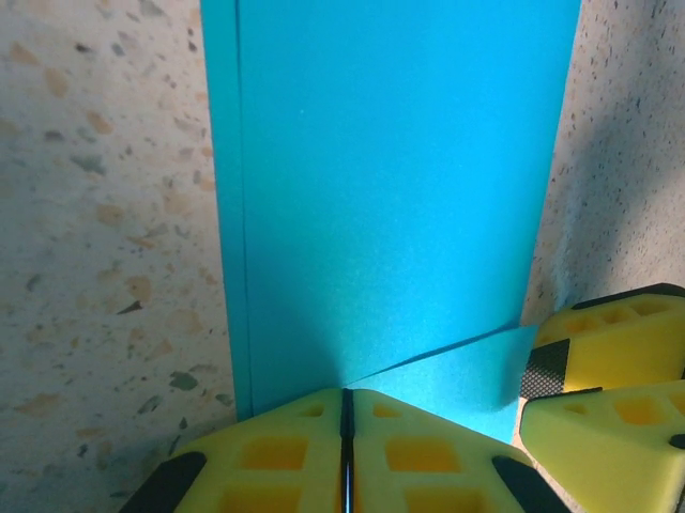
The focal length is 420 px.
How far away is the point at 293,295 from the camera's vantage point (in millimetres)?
78

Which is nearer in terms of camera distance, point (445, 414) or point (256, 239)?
point (256, 239)

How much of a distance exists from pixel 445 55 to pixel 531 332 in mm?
105

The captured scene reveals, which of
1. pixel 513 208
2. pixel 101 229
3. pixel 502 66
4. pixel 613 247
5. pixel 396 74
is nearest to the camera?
pixel 101 229

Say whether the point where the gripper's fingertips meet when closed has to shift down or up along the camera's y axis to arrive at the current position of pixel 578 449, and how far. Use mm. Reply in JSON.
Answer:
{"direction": "down", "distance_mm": 17}

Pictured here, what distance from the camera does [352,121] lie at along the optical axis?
0.077m

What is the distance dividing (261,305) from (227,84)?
0.120 feet

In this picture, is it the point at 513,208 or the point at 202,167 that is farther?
the point at 513,208

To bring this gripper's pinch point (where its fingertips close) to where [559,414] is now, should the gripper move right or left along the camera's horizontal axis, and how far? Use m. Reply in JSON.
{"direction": "right", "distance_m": 0.059}

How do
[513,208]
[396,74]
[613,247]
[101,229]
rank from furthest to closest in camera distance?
[613,247], [513,208], [396,74], [101,229]

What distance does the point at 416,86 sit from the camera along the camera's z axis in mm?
84

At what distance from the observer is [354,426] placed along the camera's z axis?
0.233 ft

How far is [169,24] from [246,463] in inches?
2.54

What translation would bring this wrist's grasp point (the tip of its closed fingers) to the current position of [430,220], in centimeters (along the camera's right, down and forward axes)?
(2.0, -4.3, 0.6)

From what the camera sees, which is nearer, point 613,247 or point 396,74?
point 396,74

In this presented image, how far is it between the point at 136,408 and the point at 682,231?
1.086 feet

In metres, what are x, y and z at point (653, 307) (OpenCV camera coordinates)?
(0.109, 0.018, 0.145)

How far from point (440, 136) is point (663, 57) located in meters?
0.141

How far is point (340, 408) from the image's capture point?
78mm

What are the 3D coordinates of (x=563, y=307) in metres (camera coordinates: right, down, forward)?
(0.090, 0.021, 0.169)

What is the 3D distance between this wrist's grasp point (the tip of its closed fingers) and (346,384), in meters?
0.005

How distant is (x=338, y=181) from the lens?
78mm

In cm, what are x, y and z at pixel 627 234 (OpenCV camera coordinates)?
(13.8, -1.0, 19.9)

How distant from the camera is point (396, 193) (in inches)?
3.50

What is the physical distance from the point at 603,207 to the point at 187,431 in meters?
0.172

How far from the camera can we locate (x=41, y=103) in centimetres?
4.7

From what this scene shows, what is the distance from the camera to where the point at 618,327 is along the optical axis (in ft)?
0.456
